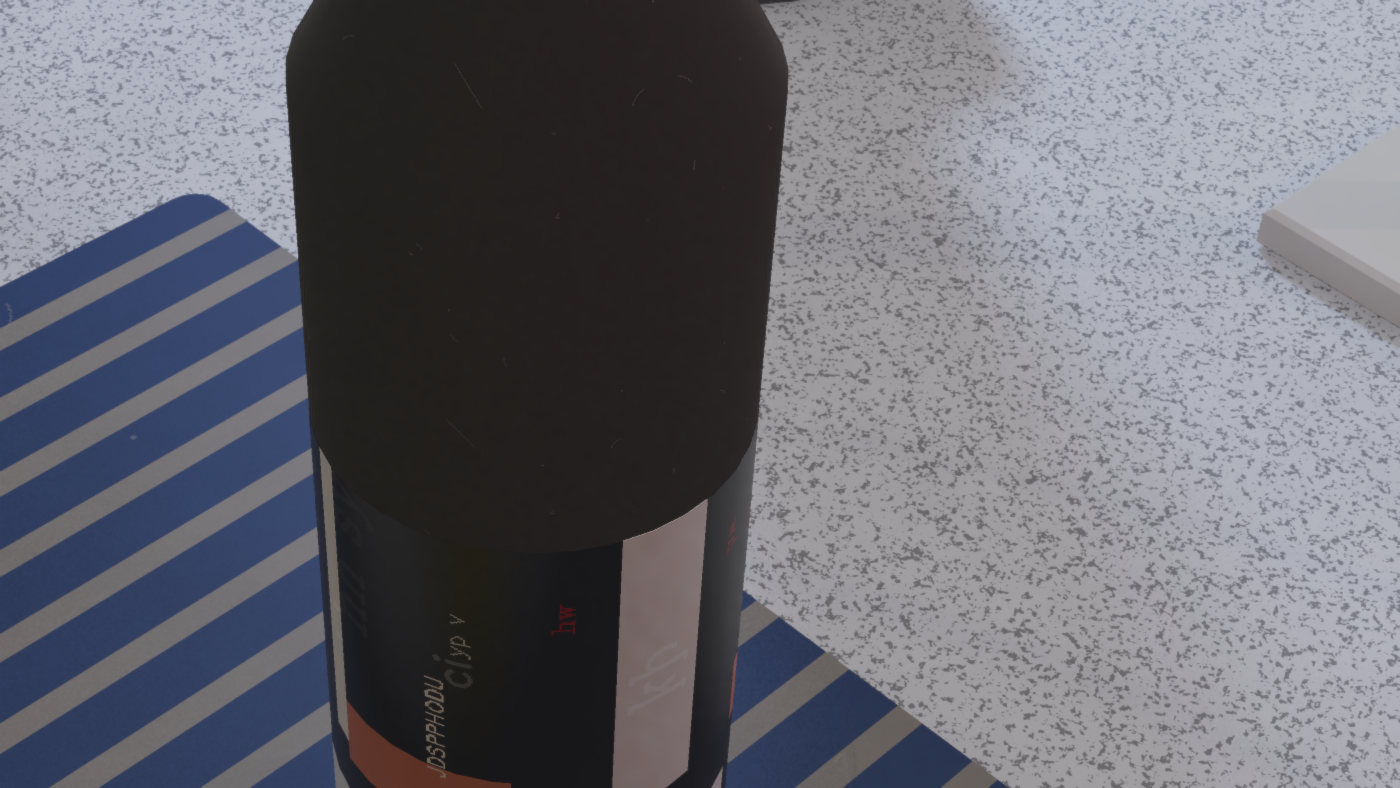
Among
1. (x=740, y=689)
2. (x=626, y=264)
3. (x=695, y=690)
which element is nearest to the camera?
(x=626, y=264)

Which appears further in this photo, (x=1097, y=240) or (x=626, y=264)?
(x=1097, y=240)

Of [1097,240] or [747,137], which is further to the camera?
[1097,240]

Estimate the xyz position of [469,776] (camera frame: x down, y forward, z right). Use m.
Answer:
(0.077, 0.510, -0.046)

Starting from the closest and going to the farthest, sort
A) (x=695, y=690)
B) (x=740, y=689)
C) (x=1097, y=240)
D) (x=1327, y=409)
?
(x=695, y=690)
(x=740, y=689)
(x=1327, y=409)
(x=1097, y=240)

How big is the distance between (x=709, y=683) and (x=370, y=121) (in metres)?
0.157

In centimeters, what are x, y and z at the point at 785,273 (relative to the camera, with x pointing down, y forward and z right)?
(-3.7, 77.1, 2.6)

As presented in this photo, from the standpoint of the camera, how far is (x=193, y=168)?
794mm

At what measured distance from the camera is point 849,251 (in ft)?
2.561

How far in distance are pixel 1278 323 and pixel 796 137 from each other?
0.545 feet

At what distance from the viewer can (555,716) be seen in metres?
0.496

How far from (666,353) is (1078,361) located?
32.9 cm

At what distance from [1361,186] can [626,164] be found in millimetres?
440

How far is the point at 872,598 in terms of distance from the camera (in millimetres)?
673

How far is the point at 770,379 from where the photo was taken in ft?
2.413

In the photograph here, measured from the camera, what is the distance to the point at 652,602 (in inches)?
19.05

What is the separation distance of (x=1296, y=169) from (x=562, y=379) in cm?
44.9

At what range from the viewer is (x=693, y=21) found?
0.417 meters

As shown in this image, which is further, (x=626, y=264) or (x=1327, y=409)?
(x=1327, y=409)

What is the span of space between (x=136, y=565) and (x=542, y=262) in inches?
11.26

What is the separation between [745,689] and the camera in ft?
2.123

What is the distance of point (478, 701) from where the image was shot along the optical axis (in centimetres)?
49.4

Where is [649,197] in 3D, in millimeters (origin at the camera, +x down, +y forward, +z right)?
(-32, 416, -8)
